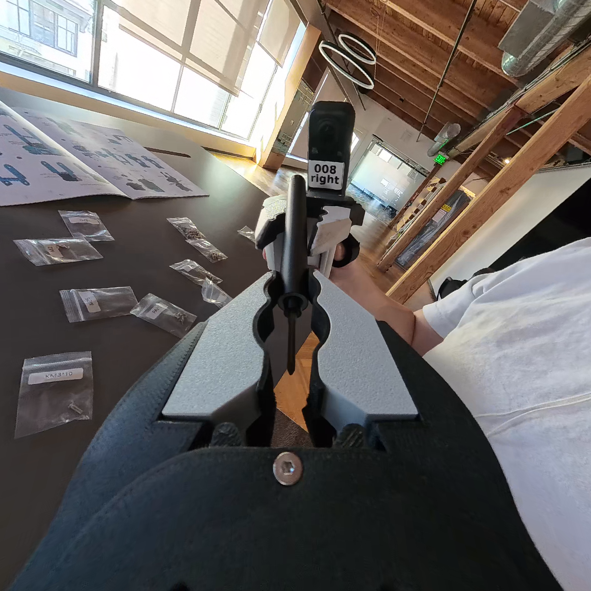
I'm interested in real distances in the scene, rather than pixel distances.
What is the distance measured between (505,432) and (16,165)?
615mm

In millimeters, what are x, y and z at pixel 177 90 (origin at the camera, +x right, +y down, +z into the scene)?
(-1863, -3252, 3924)

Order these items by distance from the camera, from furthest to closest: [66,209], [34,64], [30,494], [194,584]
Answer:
[34,64] → [66,209] → [30,494] → [194,584]

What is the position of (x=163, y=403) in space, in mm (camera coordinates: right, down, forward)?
(-35, 29, 67)

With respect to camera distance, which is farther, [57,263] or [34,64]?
[34,64]

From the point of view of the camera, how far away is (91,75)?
2954 millimetres

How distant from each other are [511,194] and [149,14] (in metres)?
4.537

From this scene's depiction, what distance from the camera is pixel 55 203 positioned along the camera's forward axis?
1.070ft

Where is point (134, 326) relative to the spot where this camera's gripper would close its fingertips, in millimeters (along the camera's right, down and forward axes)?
(-166, 47, 103)

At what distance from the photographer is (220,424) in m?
0.062

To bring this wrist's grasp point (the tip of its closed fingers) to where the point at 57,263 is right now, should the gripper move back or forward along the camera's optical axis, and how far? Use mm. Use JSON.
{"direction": "forward", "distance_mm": 112}

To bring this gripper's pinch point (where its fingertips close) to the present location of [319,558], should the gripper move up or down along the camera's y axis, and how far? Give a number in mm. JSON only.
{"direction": "down", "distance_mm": 56}

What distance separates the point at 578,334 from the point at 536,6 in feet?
10.250

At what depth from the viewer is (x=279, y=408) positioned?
59.41 inches

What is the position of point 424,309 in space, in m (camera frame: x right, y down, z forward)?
(0.219, 0.023, 0.420)

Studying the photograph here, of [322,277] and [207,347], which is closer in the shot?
[207,347]

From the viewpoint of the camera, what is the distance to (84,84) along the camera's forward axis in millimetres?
2954

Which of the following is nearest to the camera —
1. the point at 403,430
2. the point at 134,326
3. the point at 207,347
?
the point at 403,430

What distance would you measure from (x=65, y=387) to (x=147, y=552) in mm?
216

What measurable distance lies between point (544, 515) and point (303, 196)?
248 mm

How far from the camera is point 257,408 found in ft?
0.240

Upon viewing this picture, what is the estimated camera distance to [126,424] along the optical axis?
0.203 ft

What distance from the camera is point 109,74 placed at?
10.195 feet

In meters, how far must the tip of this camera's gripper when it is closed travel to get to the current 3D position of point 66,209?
0.365

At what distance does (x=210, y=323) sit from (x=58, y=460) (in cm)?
17.0

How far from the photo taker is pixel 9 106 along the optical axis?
441mm

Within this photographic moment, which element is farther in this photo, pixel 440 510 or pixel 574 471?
pixel 574 471
